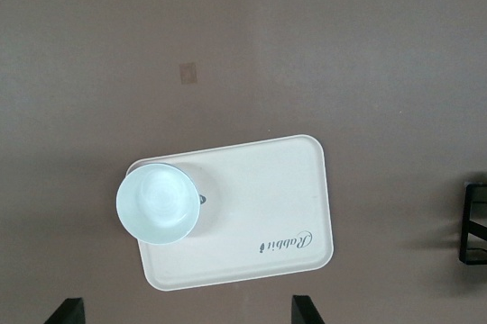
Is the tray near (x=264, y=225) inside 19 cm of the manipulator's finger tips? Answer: no
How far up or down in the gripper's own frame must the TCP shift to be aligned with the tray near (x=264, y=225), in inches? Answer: down: 2.3 in
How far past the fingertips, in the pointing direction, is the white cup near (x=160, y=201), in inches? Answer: around 14.6 in
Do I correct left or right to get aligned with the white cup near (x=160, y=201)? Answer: left
